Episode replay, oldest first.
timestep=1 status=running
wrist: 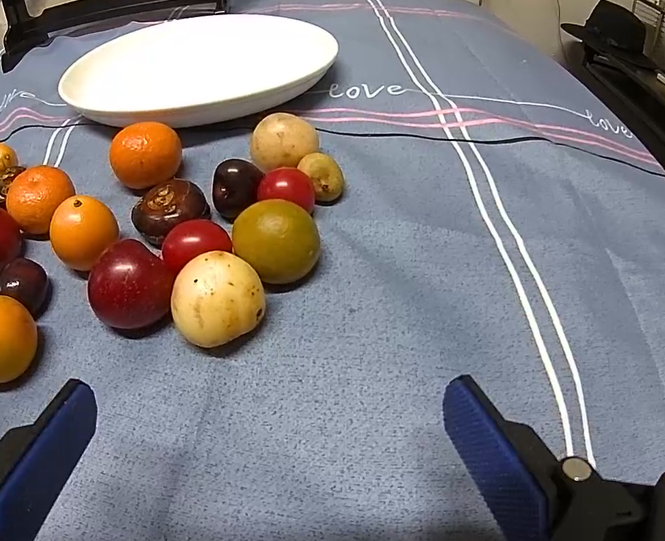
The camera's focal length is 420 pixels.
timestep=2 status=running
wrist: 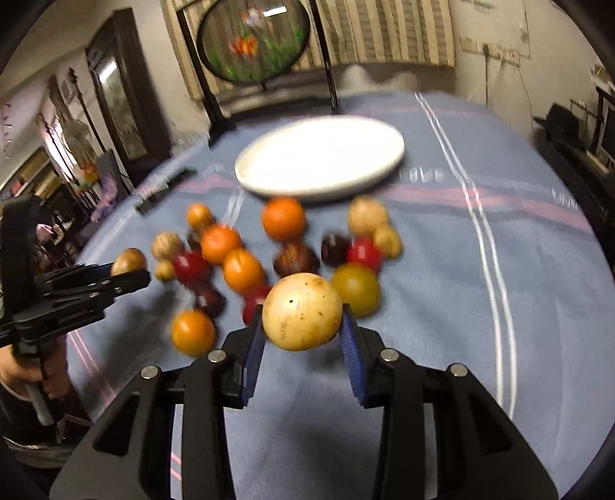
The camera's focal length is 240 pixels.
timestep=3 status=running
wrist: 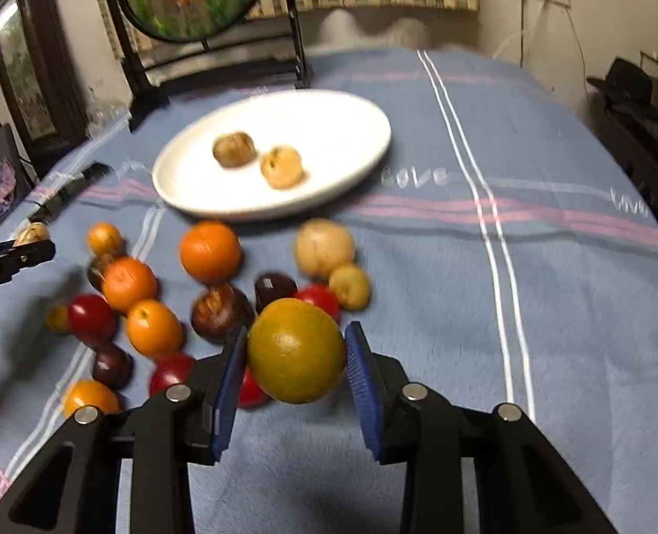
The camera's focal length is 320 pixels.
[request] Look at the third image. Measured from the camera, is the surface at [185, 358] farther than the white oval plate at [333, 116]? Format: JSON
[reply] {"estimate": false}
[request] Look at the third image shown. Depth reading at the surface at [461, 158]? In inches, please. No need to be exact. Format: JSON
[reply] {"estimate_in": 11}
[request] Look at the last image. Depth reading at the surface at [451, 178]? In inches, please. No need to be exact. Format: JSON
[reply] {"estimate_in": 11}
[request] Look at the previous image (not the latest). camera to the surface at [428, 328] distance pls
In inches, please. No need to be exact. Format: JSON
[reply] {"estimate_in": 6}
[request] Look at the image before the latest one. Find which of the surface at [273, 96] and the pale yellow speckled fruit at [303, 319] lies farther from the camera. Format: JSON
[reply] {"estimate": "surface at [273, 96]"}
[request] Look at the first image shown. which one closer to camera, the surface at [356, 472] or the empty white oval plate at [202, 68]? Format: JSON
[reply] {"estimate": "surface at [356, 472]"}
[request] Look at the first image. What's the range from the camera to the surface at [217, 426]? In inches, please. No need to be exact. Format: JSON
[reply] {"estimate_in": 6}
